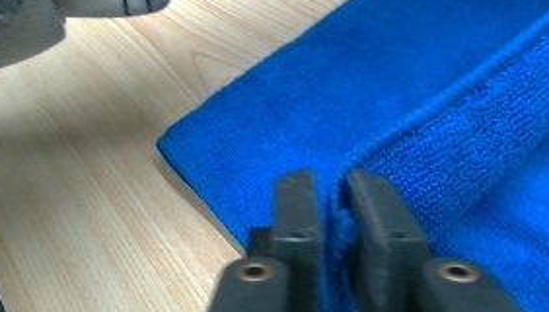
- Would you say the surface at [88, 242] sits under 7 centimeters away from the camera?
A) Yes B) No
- B) No
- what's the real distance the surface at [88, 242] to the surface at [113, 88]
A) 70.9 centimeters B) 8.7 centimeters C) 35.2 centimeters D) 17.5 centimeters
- B) 8.7 centimeters
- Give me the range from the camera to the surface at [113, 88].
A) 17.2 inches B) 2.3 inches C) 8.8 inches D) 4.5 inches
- C) 8.8 inches
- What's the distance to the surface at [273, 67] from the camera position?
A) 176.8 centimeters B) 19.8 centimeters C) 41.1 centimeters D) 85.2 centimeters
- B) 19.8 centimeters
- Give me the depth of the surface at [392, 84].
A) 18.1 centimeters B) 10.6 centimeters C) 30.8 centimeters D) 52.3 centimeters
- A) 18.1 centimeters
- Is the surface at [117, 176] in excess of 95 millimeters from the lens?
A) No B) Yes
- B) Yes
